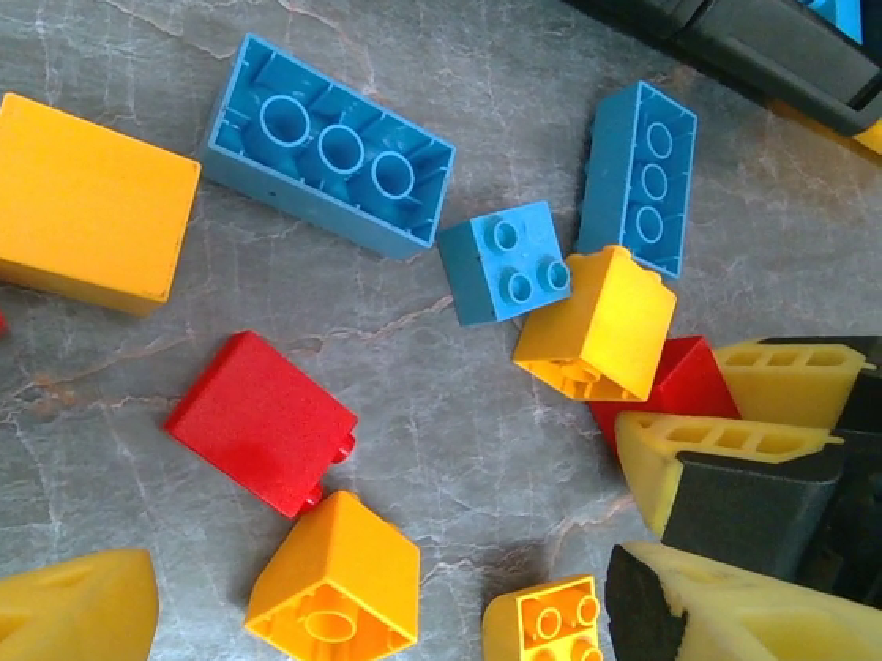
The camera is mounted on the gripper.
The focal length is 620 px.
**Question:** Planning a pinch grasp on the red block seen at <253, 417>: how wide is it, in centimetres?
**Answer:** roughly 3.9 centimetres

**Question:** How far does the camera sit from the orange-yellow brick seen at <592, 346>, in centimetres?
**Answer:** roughly 18.5 centimetres

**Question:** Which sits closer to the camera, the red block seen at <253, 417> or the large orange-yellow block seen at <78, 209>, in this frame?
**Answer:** the large orange-yellow block

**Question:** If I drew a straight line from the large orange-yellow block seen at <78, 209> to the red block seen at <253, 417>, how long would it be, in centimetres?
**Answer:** roughly 6.1 centimetres

